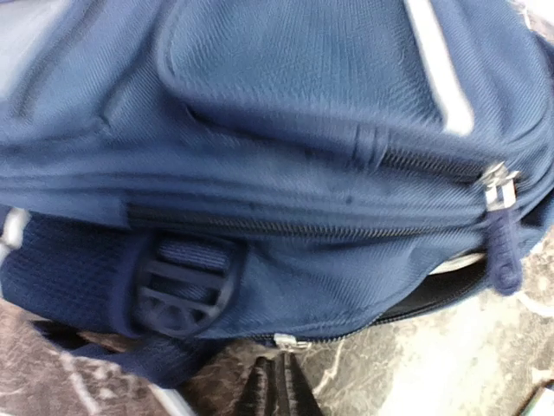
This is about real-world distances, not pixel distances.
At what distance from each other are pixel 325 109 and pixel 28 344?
195mm

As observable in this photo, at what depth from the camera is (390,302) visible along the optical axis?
0.284 feet

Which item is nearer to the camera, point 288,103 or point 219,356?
point 288,103

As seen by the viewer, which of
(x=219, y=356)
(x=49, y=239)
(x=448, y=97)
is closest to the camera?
(x=448, y=97)

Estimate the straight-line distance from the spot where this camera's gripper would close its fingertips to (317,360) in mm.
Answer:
34

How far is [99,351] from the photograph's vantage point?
0.103m

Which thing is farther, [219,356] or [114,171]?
[219,356]

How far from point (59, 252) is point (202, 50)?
9.0 centimetres

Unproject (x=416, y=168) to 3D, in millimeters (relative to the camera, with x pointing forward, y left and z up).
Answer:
(79, -43, 12)

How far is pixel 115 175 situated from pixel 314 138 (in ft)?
0.200

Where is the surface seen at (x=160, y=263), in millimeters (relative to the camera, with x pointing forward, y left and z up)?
(90, 35, -17)

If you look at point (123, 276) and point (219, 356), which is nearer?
point (123, 276)

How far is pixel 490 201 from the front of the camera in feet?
0.262

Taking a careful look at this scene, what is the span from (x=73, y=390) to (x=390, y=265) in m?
0.163

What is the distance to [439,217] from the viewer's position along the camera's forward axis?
0.272 ft

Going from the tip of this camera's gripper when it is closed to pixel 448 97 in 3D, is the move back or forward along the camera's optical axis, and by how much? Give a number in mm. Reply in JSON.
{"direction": "back", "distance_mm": 18}

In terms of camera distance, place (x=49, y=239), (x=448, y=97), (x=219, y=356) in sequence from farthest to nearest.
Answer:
1. (x=219, y=356)
2. (x=49, y=239)
3. (x=448, y=97)

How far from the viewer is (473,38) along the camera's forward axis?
0.083 m

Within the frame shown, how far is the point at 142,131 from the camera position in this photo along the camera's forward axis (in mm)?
86

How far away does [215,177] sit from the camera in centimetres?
8.4

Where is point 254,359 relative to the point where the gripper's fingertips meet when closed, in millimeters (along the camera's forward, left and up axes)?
(27, 9, -12)

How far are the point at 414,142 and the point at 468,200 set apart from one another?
0.030 meters

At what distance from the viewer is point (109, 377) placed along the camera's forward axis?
0.382ft

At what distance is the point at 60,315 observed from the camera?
0.086 m

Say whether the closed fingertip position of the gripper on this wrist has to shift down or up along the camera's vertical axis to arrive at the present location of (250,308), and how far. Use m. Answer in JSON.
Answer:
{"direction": "up", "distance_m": 0.022}

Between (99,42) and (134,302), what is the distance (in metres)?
0.097

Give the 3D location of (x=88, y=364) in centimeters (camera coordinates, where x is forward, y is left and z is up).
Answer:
(11.9, 9.3, -8.0)
